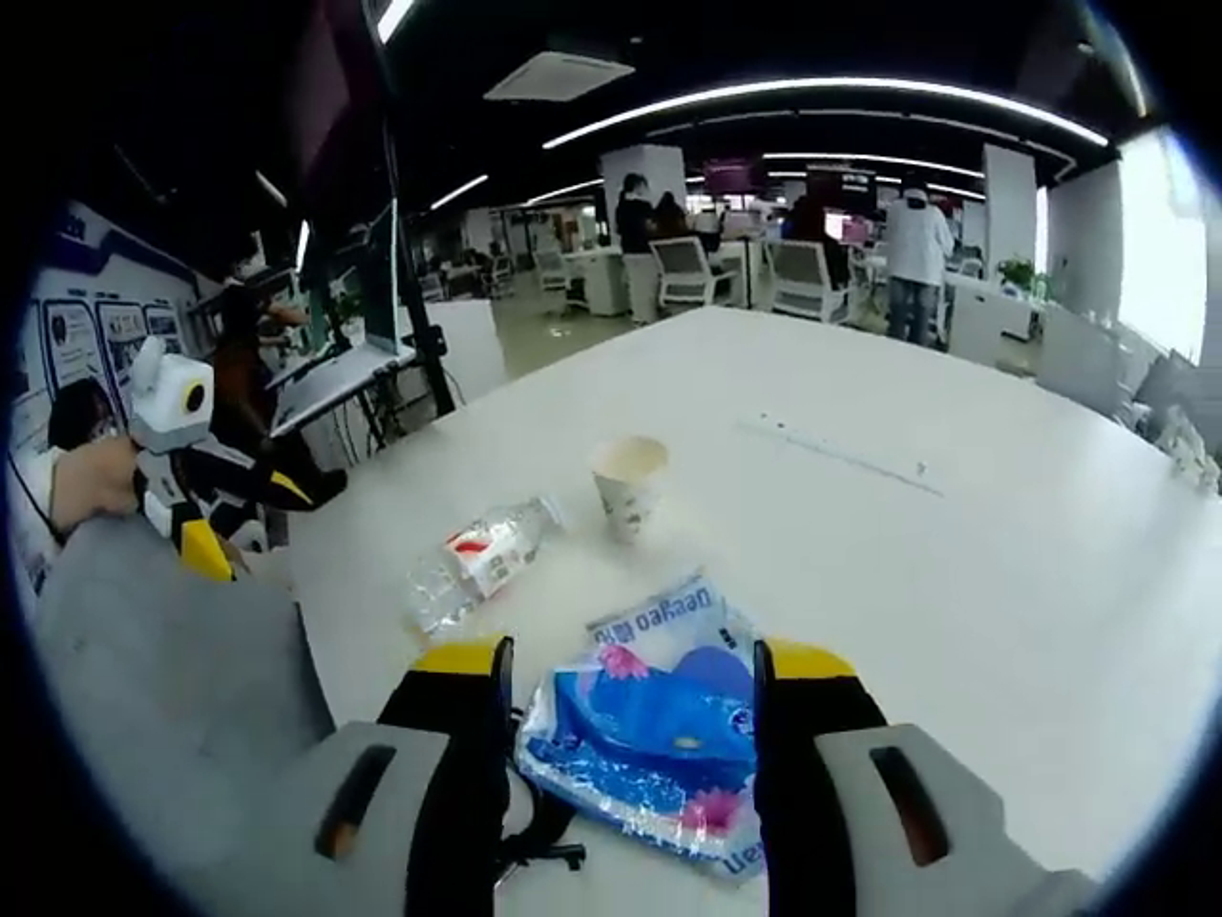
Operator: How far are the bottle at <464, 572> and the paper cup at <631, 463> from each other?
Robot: 7 inches
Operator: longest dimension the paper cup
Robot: 4 inches
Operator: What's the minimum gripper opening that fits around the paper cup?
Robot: 2 inches
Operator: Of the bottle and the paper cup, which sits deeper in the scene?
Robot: the paper cup
